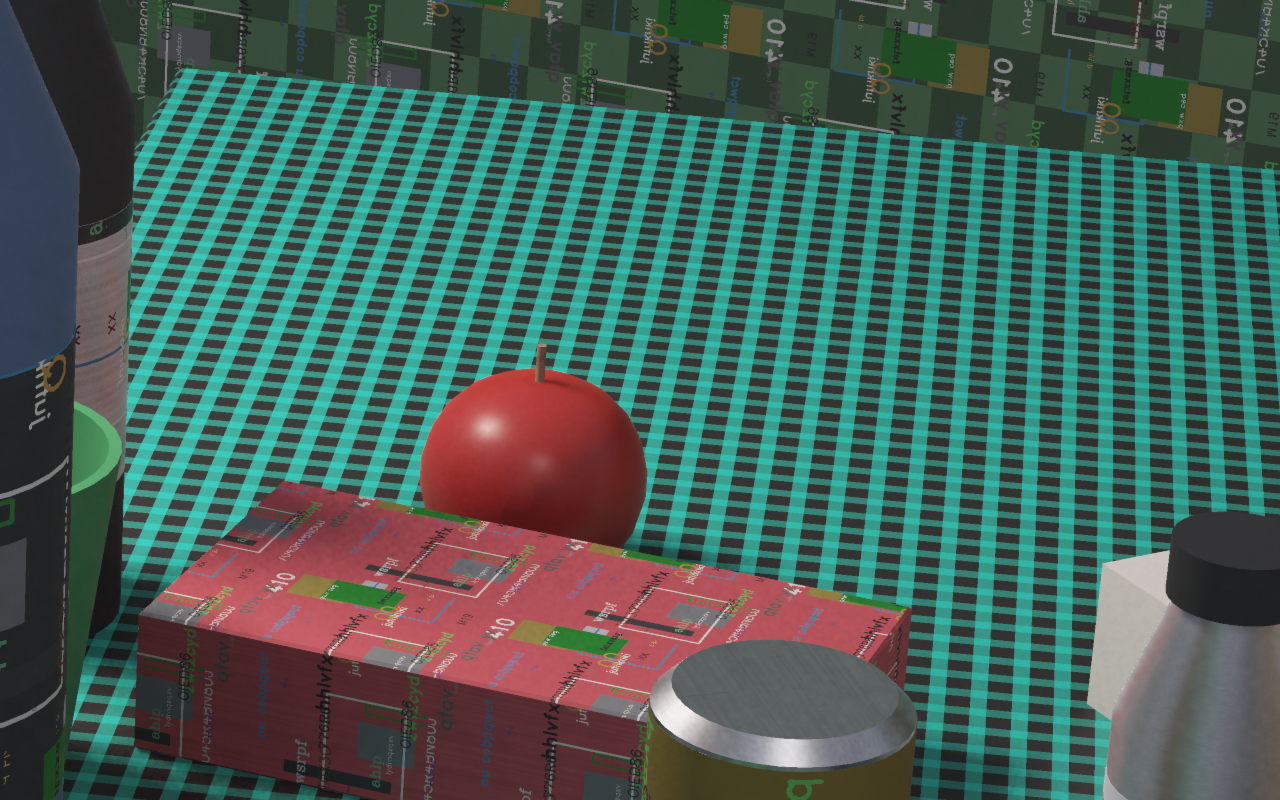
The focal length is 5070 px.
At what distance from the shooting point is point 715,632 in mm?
1249

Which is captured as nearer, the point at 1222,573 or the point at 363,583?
the point at 1222,573

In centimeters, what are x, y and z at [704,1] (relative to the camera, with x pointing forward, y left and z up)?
(351.4, -4.5, 27.6)

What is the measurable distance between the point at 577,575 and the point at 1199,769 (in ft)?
0.83

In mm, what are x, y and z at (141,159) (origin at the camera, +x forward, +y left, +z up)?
(1643, 162, 78)

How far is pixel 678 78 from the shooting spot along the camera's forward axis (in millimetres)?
3540

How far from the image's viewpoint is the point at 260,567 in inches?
49.84

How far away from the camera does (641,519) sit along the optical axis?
55.23 inches

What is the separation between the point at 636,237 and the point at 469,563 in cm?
34.6

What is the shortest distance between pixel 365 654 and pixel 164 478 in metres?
0.20

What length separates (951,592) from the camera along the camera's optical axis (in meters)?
1.37

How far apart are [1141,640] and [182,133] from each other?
495mm

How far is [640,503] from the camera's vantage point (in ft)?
4.42

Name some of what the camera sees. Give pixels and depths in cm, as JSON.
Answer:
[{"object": "box", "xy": [447, 650], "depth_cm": 122.9}]

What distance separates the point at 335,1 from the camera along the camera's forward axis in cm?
360.9

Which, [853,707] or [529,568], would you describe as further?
[529,568]

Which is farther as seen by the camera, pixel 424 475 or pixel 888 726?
pixel 424 475

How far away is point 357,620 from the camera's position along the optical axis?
4.072 feet
